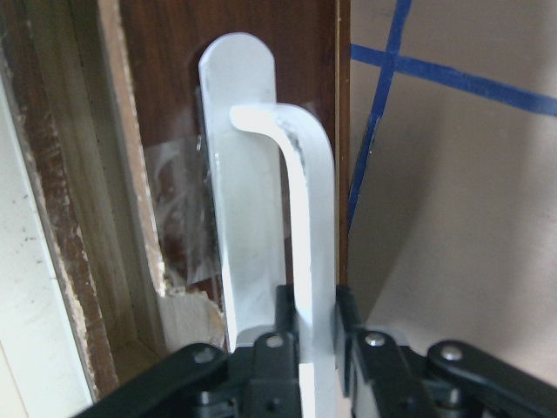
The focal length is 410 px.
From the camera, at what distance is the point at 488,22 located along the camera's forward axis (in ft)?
0.71

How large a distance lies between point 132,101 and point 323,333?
0.09 m

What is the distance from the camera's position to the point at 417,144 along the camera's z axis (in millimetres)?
265

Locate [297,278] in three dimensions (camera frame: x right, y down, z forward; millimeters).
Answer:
(4, 23, 130)

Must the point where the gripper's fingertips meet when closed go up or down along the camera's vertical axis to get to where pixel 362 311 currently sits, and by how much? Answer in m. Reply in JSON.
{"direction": "down", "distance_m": 0.049}

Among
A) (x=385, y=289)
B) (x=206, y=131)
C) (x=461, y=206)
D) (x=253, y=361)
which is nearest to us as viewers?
(x=253, y=361)

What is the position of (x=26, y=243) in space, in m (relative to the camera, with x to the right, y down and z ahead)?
(-0.109, 0.015, 0.172)

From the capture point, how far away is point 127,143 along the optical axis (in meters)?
0.12

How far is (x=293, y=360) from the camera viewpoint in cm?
10.2

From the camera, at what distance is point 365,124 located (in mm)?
288

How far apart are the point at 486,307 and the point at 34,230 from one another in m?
0.26

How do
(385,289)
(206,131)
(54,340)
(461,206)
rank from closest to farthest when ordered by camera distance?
(206,131)
(54,340)
(461,206)
(385,289)

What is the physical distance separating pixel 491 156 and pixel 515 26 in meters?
0.07

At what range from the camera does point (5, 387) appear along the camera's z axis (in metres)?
0.18

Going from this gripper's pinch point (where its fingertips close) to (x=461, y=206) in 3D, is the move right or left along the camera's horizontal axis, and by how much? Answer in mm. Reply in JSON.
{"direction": "right", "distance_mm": 100}

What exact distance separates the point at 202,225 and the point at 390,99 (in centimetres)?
18.0

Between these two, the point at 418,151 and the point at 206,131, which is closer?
the point at 206,131

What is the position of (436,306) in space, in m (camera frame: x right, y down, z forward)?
(0.109, 0.071, 0.292)

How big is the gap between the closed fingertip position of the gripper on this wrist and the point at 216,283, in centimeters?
4.0

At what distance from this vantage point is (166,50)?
116 mm

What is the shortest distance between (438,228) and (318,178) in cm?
17.9

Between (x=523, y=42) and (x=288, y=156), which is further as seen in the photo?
(x=523, y=42)

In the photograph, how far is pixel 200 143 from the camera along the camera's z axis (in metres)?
0.13

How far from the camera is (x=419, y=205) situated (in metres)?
0.28

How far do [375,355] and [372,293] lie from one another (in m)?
0.23

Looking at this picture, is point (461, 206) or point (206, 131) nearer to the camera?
point (206, 131)

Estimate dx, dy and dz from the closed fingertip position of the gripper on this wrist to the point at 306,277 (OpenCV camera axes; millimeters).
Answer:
(-5, -17, -32)
